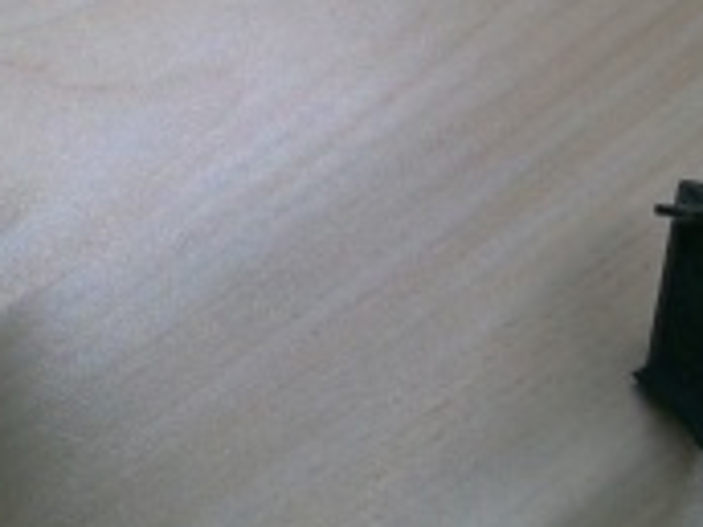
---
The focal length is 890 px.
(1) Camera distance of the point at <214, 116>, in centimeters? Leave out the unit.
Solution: 11.6
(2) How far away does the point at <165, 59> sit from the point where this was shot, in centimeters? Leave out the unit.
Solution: 11.9
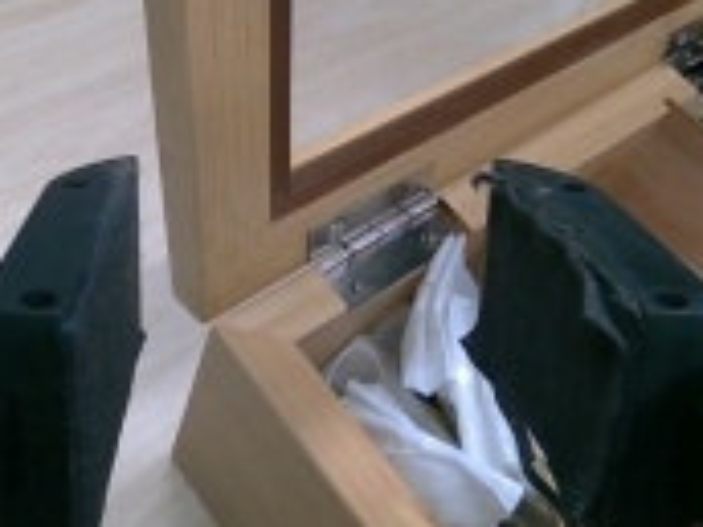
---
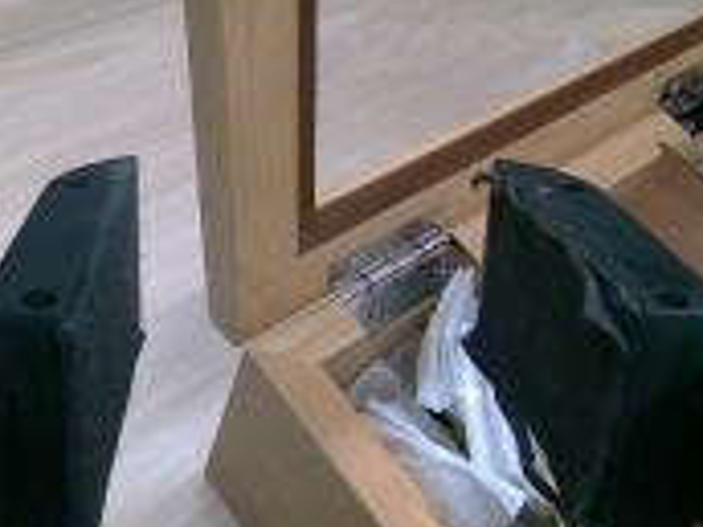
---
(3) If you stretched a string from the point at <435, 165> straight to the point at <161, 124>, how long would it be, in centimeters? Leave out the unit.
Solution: 14.4
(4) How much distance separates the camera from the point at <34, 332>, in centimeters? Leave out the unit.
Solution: 7.2
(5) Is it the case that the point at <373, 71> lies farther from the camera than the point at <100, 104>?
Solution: no
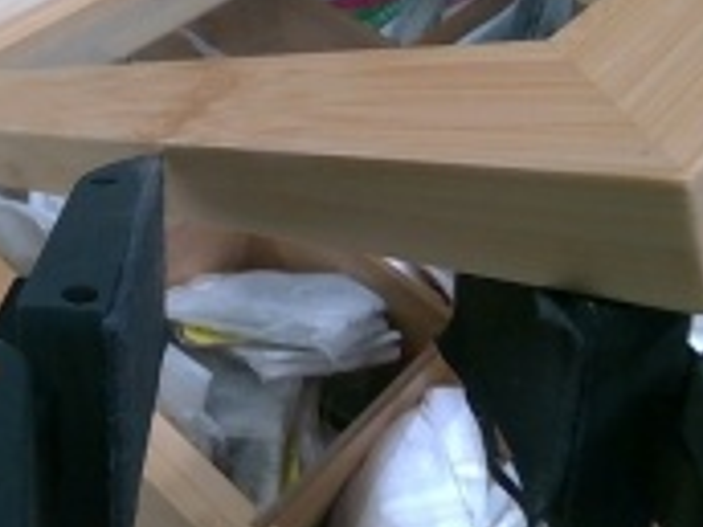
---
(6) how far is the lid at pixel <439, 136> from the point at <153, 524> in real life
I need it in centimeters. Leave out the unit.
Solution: 14.6
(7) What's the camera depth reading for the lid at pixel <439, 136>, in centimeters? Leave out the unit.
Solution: 8.3
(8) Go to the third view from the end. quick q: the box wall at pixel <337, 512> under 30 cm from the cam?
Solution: yes
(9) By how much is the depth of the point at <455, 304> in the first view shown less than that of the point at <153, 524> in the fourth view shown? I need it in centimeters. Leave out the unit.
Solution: 9.1
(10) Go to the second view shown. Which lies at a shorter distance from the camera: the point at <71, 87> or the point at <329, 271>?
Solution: point at <329, 271>
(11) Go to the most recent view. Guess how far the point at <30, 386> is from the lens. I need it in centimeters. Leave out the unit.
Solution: 6.8
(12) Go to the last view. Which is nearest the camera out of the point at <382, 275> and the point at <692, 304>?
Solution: point at <692, 304>
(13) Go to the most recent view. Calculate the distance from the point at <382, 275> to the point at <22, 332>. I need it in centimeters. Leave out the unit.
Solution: 15.4
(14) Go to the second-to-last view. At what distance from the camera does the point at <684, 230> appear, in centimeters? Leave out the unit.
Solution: 27.7
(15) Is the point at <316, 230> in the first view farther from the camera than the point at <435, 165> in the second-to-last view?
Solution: no
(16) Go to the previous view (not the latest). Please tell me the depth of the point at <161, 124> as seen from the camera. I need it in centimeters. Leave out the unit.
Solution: 33.1
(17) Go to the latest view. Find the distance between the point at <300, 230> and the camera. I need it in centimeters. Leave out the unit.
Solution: 9.8
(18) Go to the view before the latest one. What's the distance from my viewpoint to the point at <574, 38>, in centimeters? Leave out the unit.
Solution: 25.2
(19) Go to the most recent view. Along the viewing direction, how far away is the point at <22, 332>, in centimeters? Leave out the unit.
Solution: 7.3
